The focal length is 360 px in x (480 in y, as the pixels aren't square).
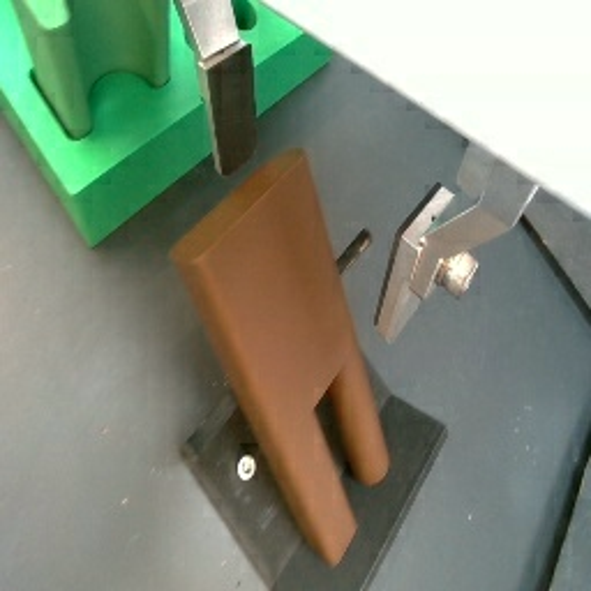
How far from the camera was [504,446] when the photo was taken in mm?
276

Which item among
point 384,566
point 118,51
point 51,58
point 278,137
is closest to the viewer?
point 51,58

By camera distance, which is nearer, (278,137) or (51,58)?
(51,58)

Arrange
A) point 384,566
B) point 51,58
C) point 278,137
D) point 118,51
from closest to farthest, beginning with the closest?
1. point 51,58
2. point 118,51
3. point 384,566
4. point 278,137

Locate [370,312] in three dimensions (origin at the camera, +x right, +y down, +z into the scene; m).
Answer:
(0.061, 0.010, 0.267)

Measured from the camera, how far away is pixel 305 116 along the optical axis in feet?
0.961

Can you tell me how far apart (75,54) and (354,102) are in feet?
0.738

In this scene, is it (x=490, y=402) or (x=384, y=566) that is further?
(x=490, y=402)

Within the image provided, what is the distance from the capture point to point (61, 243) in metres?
0.213

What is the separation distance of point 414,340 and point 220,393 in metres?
0.149

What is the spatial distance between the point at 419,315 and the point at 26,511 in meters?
0.263

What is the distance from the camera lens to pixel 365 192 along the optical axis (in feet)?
0.963

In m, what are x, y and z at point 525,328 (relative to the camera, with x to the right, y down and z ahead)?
(0.207, 0.022, 0.313)

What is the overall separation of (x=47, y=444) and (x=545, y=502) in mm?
343

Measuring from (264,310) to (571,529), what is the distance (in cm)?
28.1

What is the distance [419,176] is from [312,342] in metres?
0.213

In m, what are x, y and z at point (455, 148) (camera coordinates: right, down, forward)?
(0.159, -0.105, 0.341)

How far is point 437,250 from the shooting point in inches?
4.07

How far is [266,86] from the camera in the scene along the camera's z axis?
0.256 m

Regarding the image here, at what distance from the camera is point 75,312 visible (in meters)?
0.206

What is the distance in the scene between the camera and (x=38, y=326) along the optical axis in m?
0.199

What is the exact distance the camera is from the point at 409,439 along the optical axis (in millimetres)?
223

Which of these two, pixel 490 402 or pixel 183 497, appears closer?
pixel 183 497
